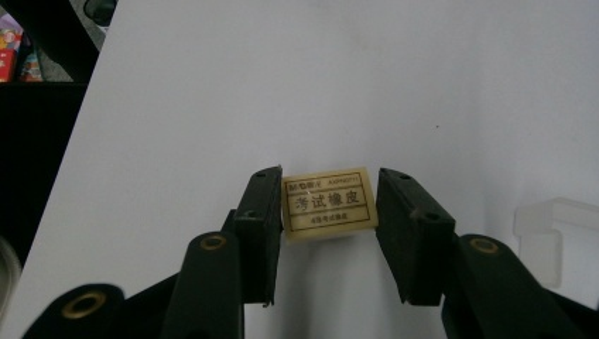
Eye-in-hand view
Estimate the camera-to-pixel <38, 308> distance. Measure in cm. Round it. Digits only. 12
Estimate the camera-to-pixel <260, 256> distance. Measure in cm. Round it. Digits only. 7
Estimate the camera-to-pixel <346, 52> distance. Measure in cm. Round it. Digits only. 15
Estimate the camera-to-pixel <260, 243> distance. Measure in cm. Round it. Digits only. 7
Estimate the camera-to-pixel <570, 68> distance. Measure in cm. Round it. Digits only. 14
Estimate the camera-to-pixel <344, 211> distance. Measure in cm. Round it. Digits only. 9
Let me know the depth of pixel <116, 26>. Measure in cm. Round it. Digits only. 15
